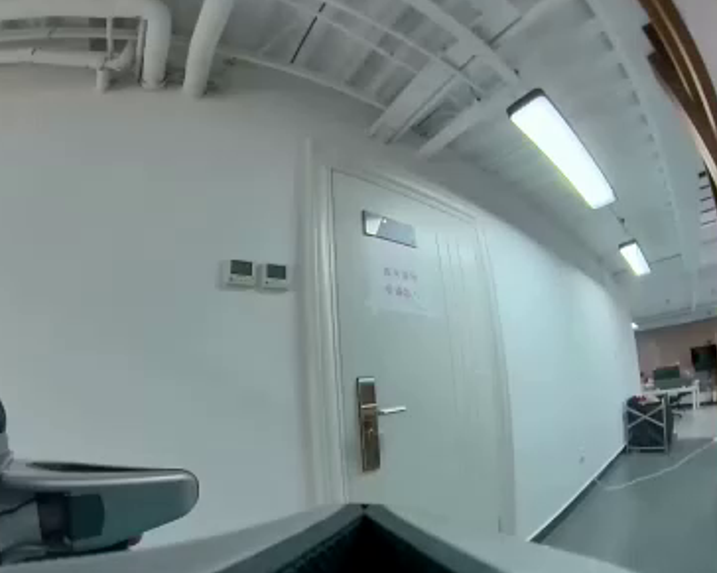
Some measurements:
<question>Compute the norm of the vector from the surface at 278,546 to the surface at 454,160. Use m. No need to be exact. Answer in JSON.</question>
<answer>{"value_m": 1.96}</answer>
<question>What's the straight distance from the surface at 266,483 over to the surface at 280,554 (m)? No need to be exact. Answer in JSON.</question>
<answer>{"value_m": 0.83}</answer>
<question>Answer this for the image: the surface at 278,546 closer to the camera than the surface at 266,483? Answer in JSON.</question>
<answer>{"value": true}</answer>
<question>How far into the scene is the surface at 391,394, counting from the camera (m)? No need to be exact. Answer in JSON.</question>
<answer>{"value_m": 1.01}</answer>
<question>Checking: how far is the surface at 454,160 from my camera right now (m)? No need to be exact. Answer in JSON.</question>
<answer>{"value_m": 1.74}</answer>
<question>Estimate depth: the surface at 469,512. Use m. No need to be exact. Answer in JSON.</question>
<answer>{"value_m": 1.00}</answer>
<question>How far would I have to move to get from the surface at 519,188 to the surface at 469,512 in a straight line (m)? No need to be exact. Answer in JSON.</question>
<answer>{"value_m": 2.14}</answer>
